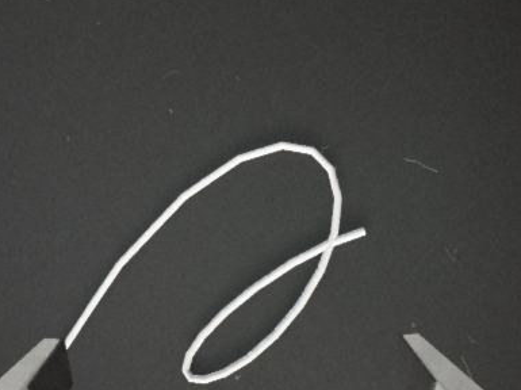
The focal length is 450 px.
Should the arm shift up or down, in the image from its camera, to be aimed at the spot at pixel column 509, row 165? Answer: I'd say up.
Would moving the gripper 6 cm in its pointing direction leave it still before the spot at pixel column 267, row 272? Answer: yes
Approach-axis distance from fingertips to the spot at pixel column 172, row 340, please. Give it in cm. Answer: Around 13.1 cm forward.
lateral delta fingertips to the spot at pixel column 267, row 272
Give it in cm. Answer: For the spot at pixel column 267, row 272: 2.2 cm to the right.
Relative to the gripper, is the spot at pixel column 172, row 340 on the left? Answer: yes
